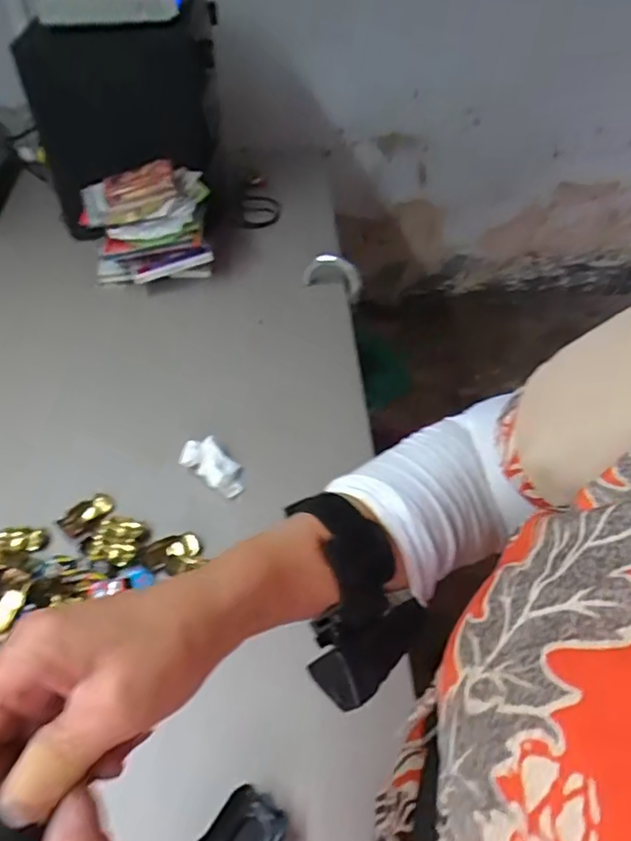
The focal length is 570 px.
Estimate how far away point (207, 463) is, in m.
0.678
